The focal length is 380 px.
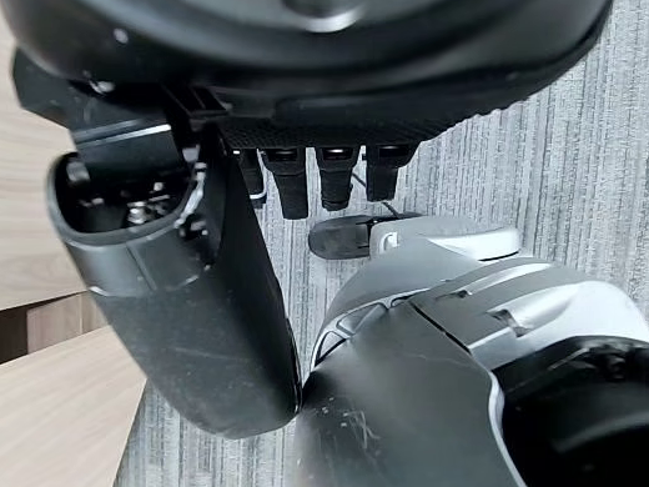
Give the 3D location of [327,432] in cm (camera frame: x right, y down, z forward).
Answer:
(0.1, 5.8, 11.4)

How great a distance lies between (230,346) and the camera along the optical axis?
2.91 inches

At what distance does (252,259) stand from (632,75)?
2.341ft

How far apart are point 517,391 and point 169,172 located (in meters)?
0.12

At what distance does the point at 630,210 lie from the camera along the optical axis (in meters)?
0.57

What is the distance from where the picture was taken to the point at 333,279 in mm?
618

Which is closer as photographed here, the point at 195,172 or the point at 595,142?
the point at 195,172

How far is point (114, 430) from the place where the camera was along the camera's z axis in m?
0.65

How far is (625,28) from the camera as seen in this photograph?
1.849ft

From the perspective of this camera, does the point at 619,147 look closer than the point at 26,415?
No

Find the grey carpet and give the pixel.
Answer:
(605,162)

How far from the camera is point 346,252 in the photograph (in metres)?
0.59

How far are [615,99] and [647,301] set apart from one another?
0.980 ft

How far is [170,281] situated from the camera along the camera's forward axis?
6.1 centimetres

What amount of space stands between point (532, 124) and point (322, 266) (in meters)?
0.38

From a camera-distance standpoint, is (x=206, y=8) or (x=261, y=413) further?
(x=261, y=413)

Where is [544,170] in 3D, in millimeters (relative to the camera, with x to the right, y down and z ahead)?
(328, -109, 583)

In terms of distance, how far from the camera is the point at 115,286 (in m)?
0.06
